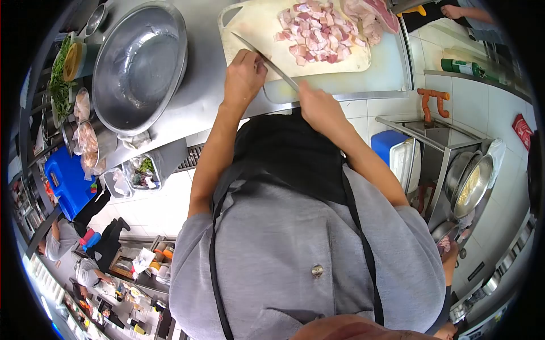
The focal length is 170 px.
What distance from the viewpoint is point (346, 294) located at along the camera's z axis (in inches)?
5.09

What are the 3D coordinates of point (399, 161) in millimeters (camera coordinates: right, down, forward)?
(885, -96, 1011)

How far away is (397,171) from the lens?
1.057 metres

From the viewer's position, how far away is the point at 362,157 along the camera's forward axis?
294 millimetres

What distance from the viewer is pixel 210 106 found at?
0.408 m

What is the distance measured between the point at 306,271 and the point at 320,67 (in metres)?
0.399

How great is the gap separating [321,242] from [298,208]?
51 mm

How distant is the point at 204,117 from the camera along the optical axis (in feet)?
1.406

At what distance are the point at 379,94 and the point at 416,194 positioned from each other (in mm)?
1662

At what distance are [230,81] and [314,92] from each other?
0.530 ft

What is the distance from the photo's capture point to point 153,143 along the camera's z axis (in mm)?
463

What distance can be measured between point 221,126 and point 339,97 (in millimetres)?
300

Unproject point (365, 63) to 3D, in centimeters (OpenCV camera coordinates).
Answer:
(22.3, -27.7, 32.5)

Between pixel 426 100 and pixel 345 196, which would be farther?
pixel 426 100

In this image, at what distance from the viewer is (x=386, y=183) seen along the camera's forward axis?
0.925 ft

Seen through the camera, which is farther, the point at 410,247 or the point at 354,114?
the point at 354,114

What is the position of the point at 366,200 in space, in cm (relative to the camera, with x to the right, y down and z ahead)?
(12.0, 3.4, 20.6)

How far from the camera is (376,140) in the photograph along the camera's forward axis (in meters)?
1.303

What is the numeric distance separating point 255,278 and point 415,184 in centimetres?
147.8

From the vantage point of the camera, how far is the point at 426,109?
105.9 cm
